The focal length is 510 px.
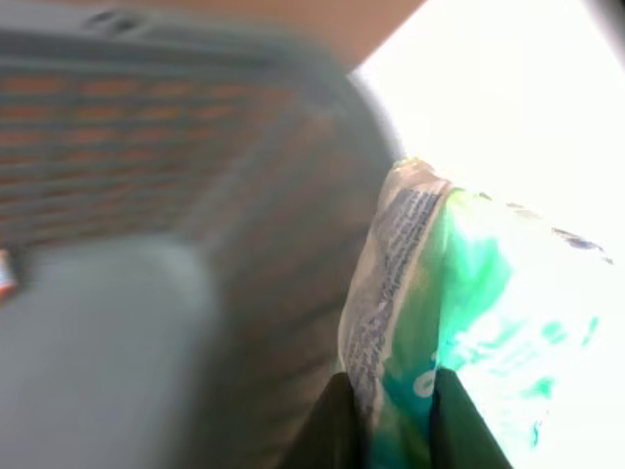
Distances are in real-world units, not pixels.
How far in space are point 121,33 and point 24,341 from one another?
0.849 ft

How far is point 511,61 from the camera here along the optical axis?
539 mm

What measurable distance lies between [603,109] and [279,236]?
1.161 ft

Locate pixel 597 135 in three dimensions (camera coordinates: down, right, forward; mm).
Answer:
(-103, 297, 492)

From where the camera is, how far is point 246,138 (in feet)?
1.263

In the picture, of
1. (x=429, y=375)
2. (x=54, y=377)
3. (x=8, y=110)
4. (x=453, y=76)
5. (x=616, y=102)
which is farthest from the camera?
(x=453, y=76)

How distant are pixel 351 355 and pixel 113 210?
1.219ft

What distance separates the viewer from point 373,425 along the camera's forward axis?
0.247 ft

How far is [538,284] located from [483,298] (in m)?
0.012

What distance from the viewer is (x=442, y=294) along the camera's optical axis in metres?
0.076

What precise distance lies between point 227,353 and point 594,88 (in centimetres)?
44.7

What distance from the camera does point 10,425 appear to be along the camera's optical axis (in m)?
0.383

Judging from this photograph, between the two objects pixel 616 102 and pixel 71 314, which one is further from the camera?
pixel 616 102

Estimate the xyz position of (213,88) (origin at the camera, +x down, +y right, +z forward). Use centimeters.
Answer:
(-9.0, -6.0, 32.2)

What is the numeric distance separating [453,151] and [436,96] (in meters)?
0.071

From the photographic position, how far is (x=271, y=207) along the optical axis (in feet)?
1.379

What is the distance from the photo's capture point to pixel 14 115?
276mm

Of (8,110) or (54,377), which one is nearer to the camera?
(8,110)

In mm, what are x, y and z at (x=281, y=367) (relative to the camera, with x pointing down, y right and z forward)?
(114, -25, 447)

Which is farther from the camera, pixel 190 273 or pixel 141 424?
pixel 190 273

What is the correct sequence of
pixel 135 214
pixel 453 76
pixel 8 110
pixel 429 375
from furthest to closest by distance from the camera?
pixel 453 76
pixel 135 214
pixel 8 110
pixel 429 375

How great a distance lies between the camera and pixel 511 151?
559 mm

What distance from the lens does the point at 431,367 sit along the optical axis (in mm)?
75
